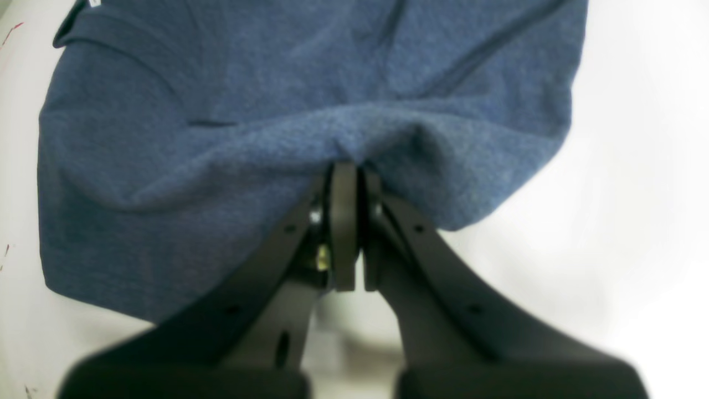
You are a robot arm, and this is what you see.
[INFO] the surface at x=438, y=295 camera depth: 6.1 cm
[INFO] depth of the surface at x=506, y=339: 5.1 cm
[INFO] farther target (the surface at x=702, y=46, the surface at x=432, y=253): the surface at x=702, y=46
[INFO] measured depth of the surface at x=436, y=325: 6.4 cm
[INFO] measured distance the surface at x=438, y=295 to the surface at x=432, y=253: 1.4 cm
